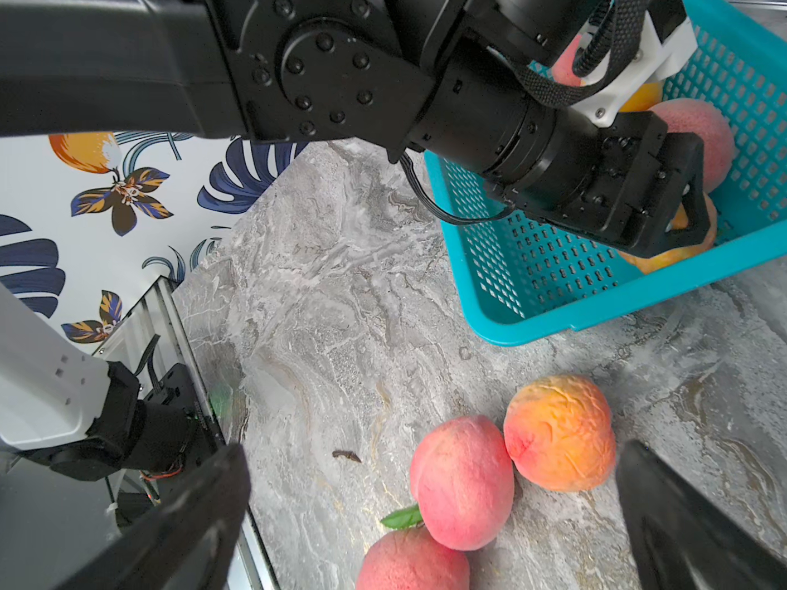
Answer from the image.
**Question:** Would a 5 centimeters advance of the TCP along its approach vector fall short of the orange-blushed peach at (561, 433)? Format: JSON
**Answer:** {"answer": true}

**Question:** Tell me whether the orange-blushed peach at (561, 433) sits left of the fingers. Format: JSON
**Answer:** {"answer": false}

